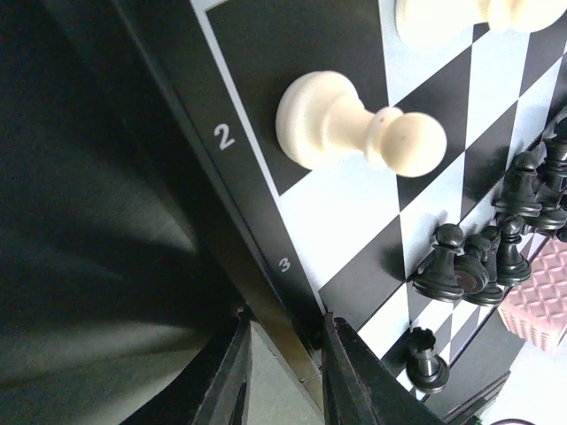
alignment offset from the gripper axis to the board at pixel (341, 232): 1.2 cm to the right and 3.4 cm up
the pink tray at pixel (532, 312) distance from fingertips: 29.6 cm
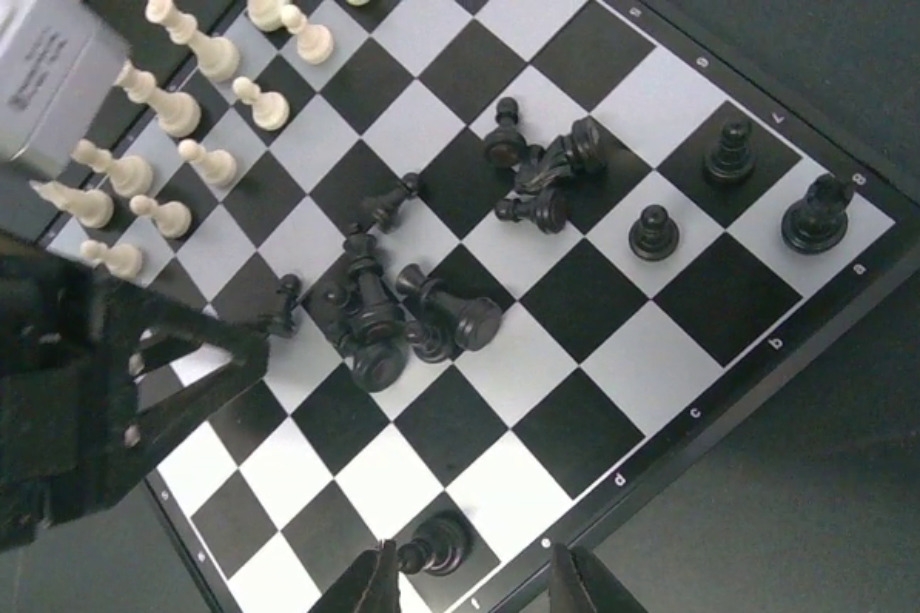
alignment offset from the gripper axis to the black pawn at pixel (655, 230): 5.5 cm to the right and 3.1 cm up
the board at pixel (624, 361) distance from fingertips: 11.9 cm
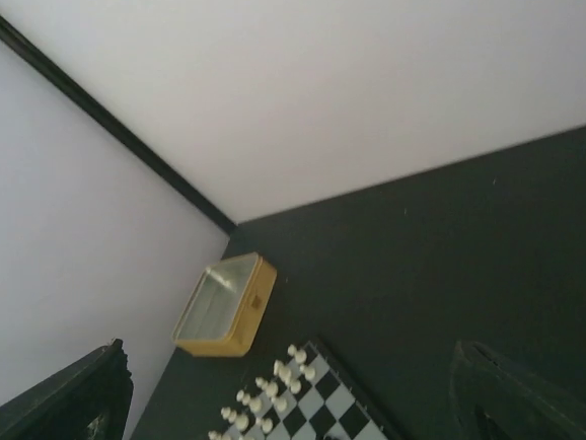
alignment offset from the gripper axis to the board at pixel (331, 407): 5.7 cm to the right and 34.4 cm down
